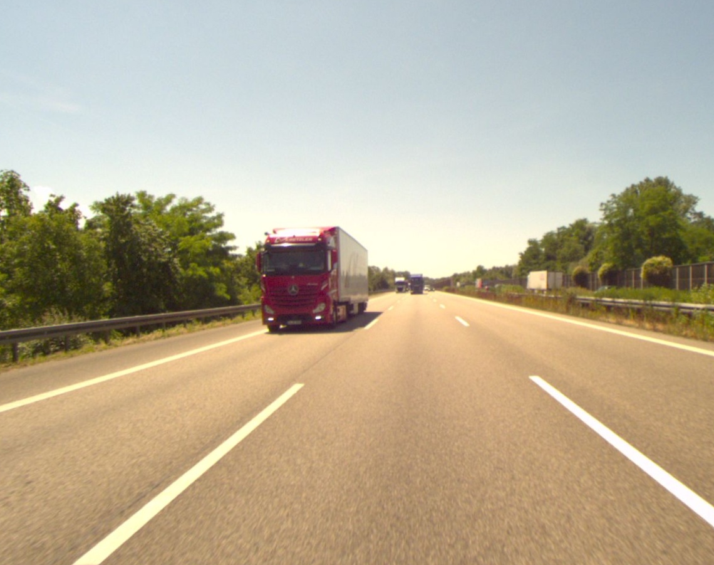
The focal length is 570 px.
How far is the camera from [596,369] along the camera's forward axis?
10060 millimetres

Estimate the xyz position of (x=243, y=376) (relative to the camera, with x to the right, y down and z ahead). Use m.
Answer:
(-2.12, 1.83, 11.27)

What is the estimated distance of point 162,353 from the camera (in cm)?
1613

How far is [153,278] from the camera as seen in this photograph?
30972 mm

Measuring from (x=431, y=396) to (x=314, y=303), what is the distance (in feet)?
40.9

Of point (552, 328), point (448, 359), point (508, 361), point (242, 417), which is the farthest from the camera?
point (552, 328)

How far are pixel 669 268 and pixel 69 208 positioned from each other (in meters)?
59.5

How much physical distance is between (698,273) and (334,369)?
55.6 m

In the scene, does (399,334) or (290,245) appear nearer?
(399,334)

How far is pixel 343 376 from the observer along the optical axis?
10.6 m

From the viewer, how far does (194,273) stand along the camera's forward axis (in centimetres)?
3350

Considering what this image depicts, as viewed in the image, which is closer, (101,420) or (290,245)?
(101,420)

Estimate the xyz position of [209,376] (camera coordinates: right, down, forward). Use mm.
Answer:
(-2742, 1809, 11179)

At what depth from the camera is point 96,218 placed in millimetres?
32508

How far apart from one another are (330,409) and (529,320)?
53.4 ft

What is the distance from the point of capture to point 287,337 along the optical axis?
63.4 ft

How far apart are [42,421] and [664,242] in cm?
8180

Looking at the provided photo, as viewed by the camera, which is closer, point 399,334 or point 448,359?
point 448,359

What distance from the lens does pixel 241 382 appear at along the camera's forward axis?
34.3ft

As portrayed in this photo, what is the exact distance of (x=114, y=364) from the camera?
14.1 metres

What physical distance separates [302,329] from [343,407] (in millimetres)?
14859

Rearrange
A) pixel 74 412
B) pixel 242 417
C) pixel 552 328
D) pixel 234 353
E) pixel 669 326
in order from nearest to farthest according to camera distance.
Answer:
1. pixel 669 326
2. pixel 242 417
3. pixel 74 412
4. pixel 234 353
5. pixel 552 328

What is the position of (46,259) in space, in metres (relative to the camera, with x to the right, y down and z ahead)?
(-11.75, -0.83, 23.30)
